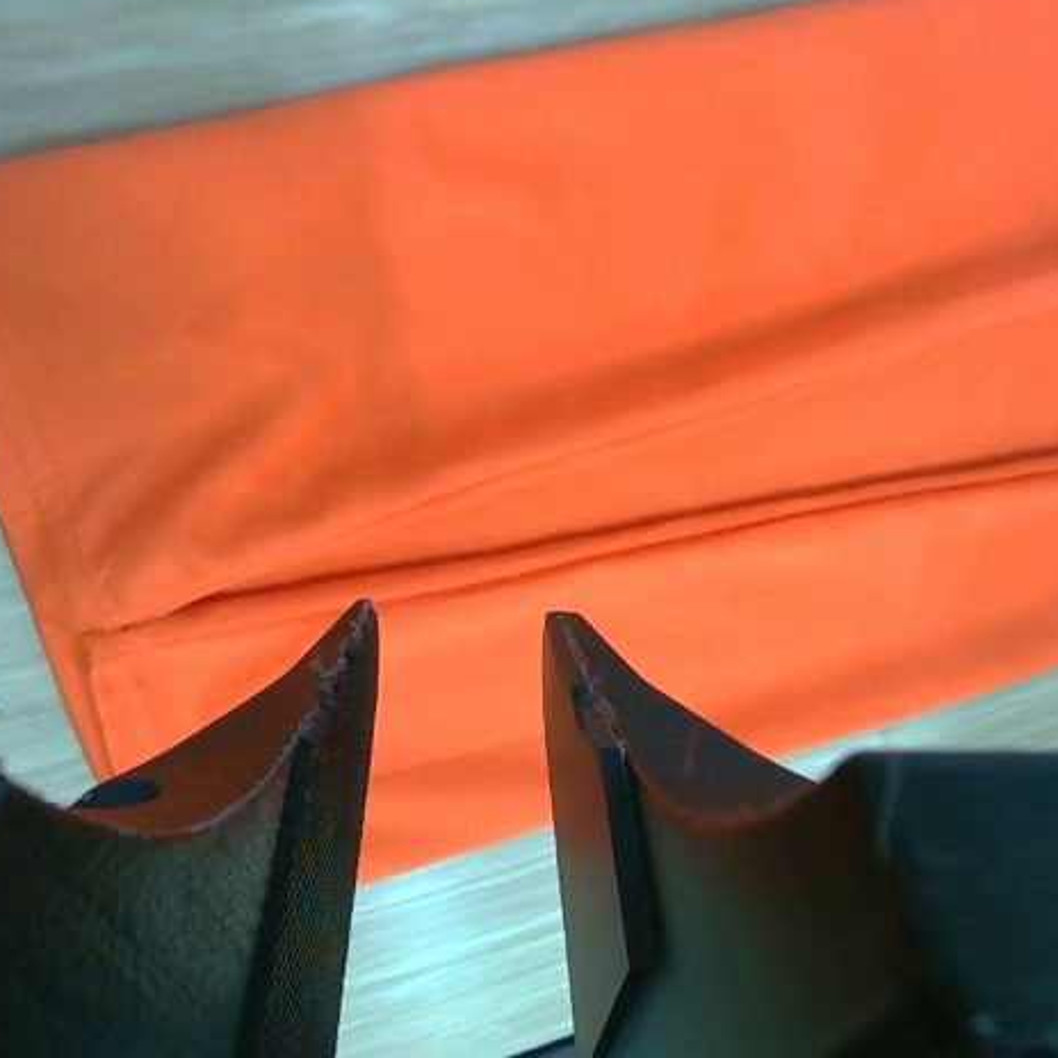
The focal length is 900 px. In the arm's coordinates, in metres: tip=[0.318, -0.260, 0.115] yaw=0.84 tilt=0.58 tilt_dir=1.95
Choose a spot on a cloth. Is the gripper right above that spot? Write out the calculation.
Cloth: at (769, 340)
Spot straight below the gripper: (366, 462)
Offset right in the image: about 0.117 m
Offset up in the image: about 0.027 m
Image right, in the arm's axes = (cos(yaw), sin(yaw)) = (cos(0.84), sin(0.84)) = (0.667, 0.745)
Image up, in the arm's axes = (-sin(yaw), cos(yaw)) = (-0.745, 0.667)
Move = offset right * image right + offset up * image up = 0.117 * (0.667, 0.745) + 0.027 * (-0.745, 0.667) = (0.058, 0.105) m
Goal = tip + move = (0.318, -0.260) + (0.058, 0.105) = (0.376, -0.155) m
Length of the move = sqrt(0.058^2 + 0.105^2) = 0.120 m
Lined up (within 0.02 m)? 0.120 >= 0.02, so no
